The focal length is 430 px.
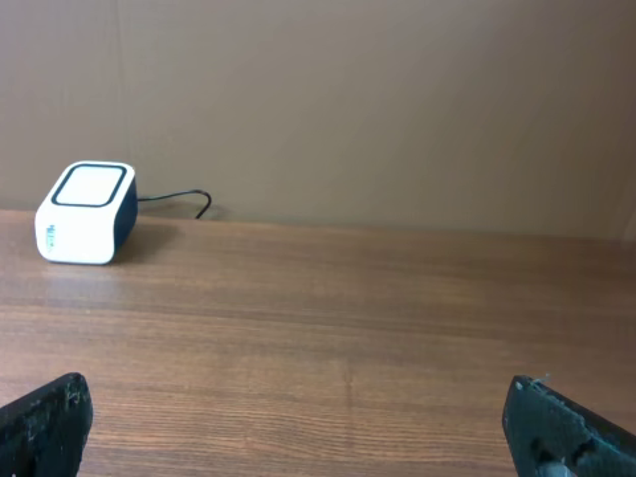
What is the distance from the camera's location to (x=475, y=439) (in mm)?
315

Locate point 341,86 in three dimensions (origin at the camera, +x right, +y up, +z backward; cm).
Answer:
(3.0, 19.7, -55.9)

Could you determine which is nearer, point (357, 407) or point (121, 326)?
point (357, 407)

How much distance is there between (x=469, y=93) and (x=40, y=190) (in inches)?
24.09

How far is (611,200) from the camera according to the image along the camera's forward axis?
643 millimetres

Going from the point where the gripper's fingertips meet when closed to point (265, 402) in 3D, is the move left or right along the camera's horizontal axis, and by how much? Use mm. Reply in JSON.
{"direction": "left", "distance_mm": 36}

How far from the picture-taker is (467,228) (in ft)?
2.145

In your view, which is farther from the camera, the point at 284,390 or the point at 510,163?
the point at 510,163

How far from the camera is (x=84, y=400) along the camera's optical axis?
0.090 meters

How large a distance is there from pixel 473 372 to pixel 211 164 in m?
0.419

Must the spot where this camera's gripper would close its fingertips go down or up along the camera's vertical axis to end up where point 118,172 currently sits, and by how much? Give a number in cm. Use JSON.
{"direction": "up", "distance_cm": 11.7}

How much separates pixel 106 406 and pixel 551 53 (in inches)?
24.71

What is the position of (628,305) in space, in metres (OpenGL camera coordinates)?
(0.355, -0.077, -0.504)

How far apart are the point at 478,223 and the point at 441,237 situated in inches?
2.73

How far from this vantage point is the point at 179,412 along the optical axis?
1.020ft

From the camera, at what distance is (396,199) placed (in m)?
0.629

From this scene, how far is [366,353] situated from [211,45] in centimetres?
41.2

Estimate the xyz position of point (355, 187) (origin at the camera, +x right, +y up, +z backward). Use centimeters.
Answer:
(5.3, 7.3, -61.8)

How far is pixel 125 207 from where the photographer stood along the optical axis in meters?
0.503

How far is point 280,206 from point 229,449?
0.387 m

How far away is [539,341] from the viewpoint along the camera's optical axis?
429 mm

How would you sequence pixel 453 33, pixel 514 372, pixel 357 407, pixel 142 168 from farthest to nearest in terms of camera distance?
pixel 142 168 → pixel 453 33 → pixel 514 372 → pixel 357 407

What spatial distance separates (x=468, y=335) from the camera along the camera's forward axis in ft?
1.395

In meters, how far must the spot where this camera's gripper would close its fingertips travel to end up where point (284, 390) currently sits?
0.261

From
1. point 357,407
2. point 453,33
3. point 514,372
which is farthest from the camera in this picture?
point 453,33

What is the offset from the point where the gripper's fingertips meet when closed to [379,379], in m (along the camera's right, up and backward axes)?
(0.056, -0.083, -0.266)
